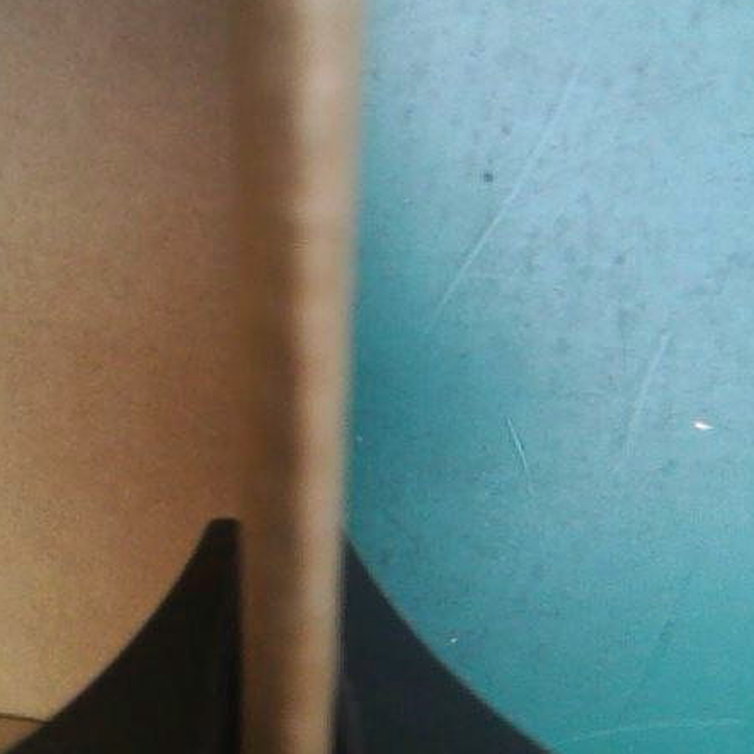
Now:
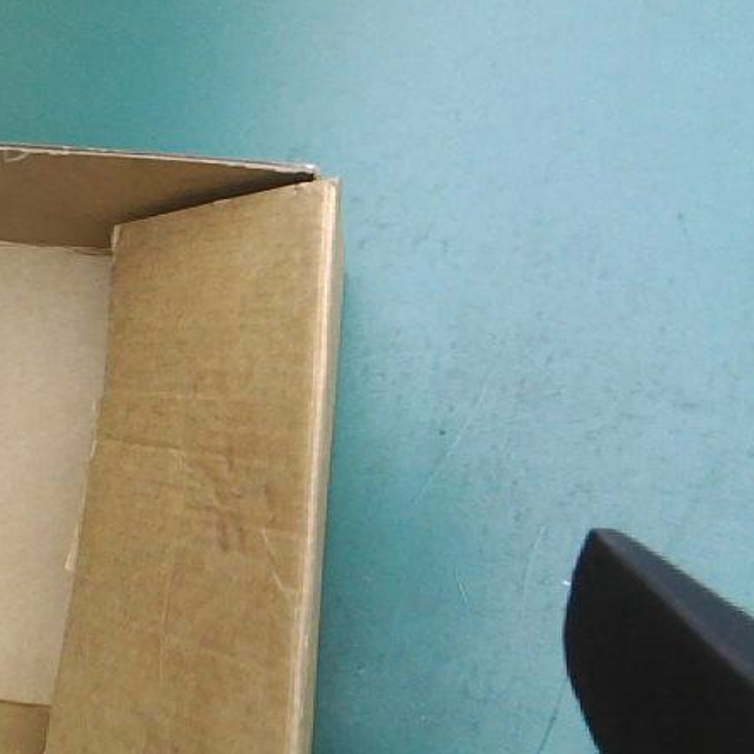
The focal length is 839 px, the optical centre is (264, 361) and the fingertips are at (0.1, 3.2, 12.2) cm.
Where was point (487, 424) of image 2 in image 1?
[573, 155]
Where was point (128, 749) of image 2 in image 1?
out of view
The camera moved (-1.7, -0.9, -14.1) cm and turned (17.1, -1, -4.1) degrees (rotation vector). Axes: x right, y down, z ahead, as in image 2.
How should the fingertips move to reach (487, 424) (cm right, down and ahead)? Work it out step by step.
In image 1: (573, 155)
Lens distortion: small
Without the rotation = (573, 155) rotated by (-17.1, 1, 4.1) degrees = (587, 431)
Parallax in x = 587 − 487 = 100 px
Pixels from centre = 587 − 264 = 323 px
Depth = (focal length × move right − pixels from centre × move ahead) / parallax = (839 × (-1.7) − 323 × (-14.1)) / 100 = (-1426.3 − (-4554.3)) / 100 = 3128 / 100 = 31.3 cm
Right of the camera = (x − centre x) × depth / focal length = (487 − 264) × 31.3 / 839 = 8.3 cm
Down from the camera = (y − centre y) × depth / focal length = (424 − 361) × 31.3 / 839 = 2.4 cm
Offset = (right, down, depth) − fingertips = (8.3, 2.4, 31.3) − (0.1, 3.2, 12.2) = (8.2, -0.8, 19.1) cm
Between the fingers? no
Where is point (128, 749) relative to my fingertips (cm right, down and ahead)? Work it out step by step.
In image 1: out of view, so can't triangulate
Depth by eye ≈ 23.5 cm
Right of the camera = (x − centre x) × depth / focal length = (128 − 264) × 23.5 / 839 = -3.8 cm
Down from the camera = (y − centre y) × depth / focal length = (749 − 361) × 23.5 / 839 = 10.9 cm
Offset = (right, down, depth) − fingertips = (-3.8, 10.9, 23.5) − (0.1, 3.2, 12.2) = (-3.9, 7.7, 11.3) cm
Between the fingers? no
